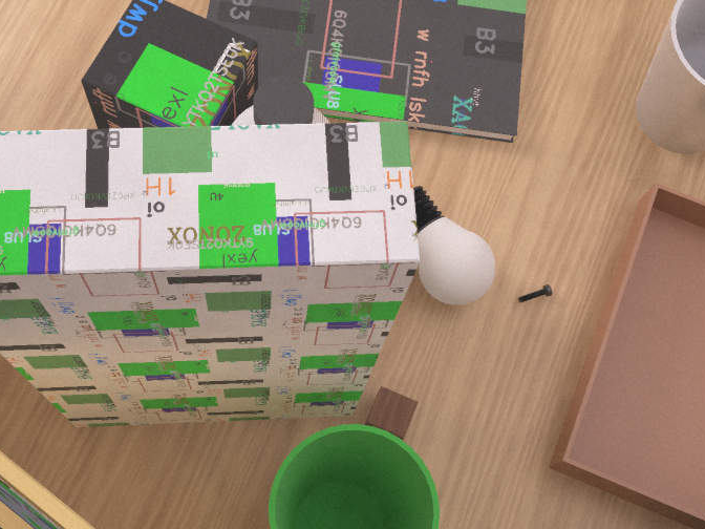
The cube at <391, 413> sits 602 mm from the camera.
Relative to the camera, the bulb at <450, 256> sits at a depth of 614 mm.
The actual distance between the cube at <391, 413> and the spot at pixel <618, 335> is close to 160 mm.
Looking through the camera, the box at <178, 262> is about 342 mm away.
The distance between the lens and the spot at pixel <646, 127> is 697 mm.
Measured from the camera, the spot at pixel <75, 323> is 396 mm away.
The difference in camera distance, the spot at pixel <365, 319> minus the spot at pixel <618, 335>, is -236 mm.
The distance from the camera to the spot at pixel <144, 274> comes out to 344 mm.
